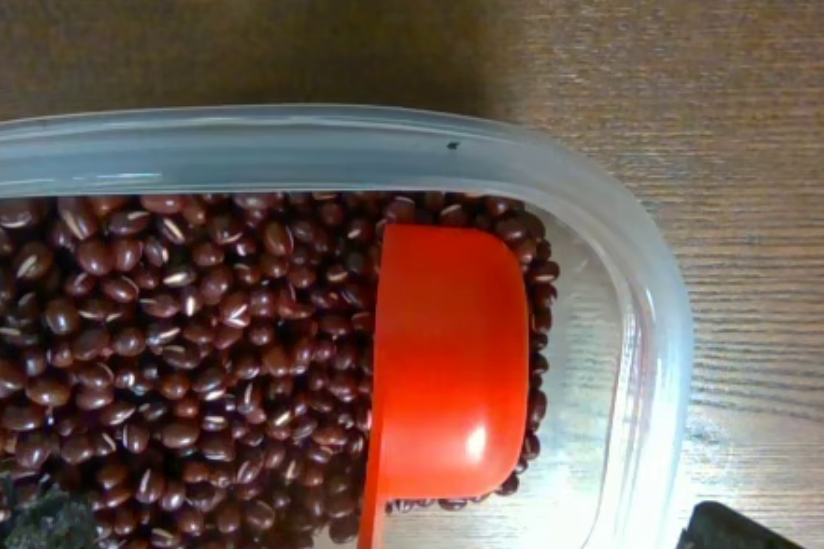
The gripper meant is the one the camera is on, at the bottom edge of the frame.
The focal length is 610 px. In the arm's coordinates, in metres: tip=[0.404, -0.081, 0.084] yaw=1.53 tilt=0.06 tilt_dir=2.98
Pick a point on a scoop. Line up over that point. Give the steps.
Scoop: pixel (449, 346)
Going straight down, the gripper lands at: (395, 449)
Gap right in the image: about 0.010 m
Gap up in the image: about 0.018 m
Image right, in the arm's axes = (cos(yaw), sin(yaw)) = (cos(1.53), sin(1.53)) = (0.041, 0.999)
Image up, in the arm's axes = (-sin(yaw), cos(yaw)) = (-0.999, 0.041)
Move = gap right * image right + gap up * image up = 0.010 * (0.041, 0.999) + 0.018 * (-0.999, 0.041) = (-0.018, 0.011) m
New position = tip + move = (0.404, -0.081) + (-0.018, 0.011) = (0.386, -0.070) m
Distance to move = sqrt((-0.018)^2 + 0.011^2) = 0.021 m
Lined up already (within 0.02 m)? 0.021 >= 0.02, so no
